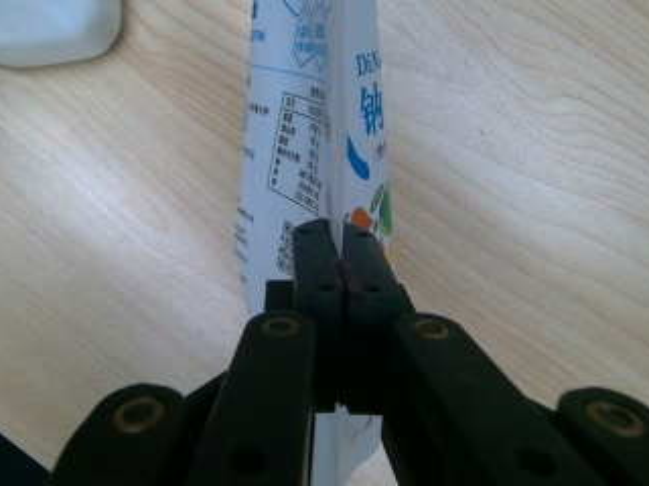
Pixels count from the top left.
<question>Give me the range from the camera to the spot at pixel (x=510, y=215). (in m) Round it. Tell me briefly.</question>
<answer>Estimated at 0.20 meters.</answer>
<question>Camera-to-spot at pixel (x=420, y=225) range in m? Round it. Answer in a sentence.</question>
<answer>The depth is 0.20 meters.</answer>
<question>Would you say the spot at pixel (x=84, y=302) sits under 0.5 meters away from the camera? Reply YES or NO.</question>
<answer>YES</answer>
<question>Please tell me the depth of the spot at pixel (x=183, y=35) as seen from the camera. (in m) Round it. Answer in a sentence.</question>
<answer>The spot at pixel (x=183, y=35) sits about 0.19 meters away.</answer>
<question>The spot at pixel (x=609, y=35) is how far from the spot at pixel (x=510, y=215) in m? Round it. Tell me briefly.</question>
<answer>Straight line: 0.09 meters.</answer>
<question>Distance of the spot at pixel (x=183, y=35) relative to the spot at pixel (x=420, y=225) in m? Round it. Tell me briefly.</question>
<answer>Somewhere around 0.14 meters.</answer>
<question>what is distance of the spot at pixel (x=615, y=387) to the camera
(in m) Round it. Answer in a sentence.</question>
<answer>It's 0.21 meters away.</answer>
